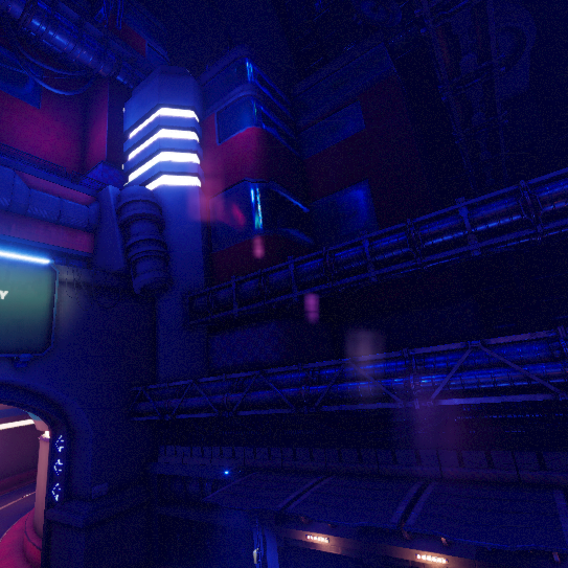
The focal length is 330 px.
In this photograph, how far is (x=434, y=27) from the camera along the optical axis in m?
14.1

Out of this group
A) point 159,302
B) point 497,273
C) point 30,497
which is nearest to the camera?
point 159,302

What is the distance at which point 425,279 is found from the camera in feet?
85.9

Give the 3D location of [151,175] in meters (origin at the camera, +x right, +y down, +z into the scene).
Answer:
(-12.20, -10.03, 30.29)

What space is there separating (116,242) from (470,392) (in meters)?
23.4

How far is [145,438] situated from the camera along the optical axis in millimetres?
23827

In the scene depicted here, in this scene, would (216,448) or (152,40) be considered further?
(152,40)

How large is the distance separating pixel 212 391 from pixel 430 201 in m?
21.7

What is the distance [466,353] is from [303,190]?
24403 millimetres

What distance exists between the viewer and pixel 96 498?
67.2 feet

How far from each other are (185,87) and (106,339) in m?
25.5

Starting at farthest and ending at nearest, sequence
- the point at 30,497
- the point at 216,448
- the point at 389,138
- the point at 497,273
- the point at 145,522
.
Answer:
the point at 30,497 > the point at 497,273 > the point at 389,138 > the point at 145,522 > the point at 216,448

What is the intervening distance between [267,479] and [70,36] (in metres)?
41.9

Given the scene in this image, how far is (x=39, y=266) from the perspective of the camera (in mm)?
20104

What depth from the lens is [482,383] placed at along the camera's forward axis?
1197cm

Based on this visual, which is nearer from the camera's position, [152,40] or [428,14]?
[428,14]

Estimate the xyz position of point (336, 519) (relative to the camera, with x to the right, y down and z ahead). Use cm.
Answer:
(169, 762, 1116)

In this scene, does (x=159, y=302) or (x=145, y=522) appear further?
(x=159, y=302)

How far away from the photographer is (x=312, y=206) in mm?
33398

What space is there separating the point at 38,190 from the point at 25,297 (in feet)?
29.0

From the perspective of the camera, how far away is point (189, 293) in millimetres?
26746

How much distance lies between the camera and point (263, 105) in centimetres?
3098

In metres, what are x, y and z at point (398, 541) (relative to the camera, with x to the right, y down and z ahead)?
(4.74, 10.69, 14.36)
